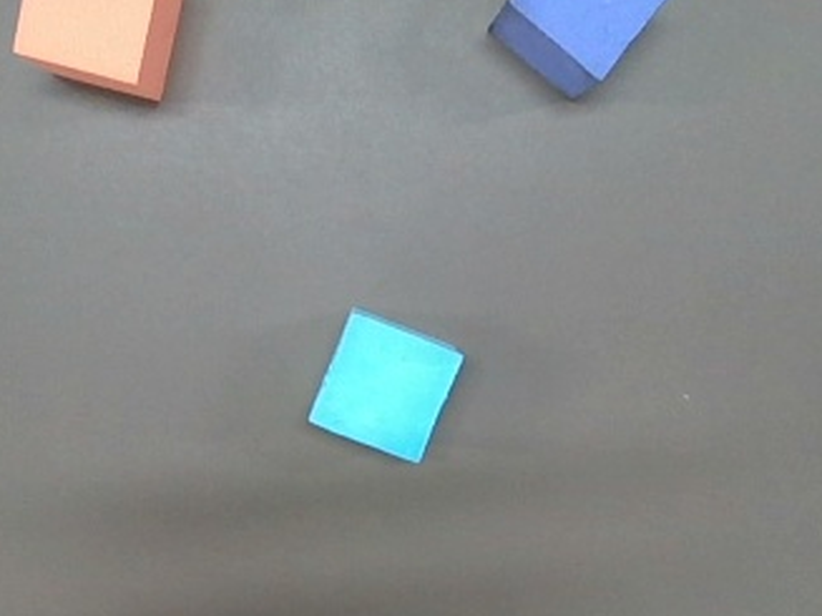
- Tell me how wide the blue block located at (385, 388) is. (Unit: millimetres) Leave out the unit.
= 59
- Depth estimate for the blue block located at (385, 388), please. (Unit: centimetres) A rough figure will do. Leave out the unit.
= 49
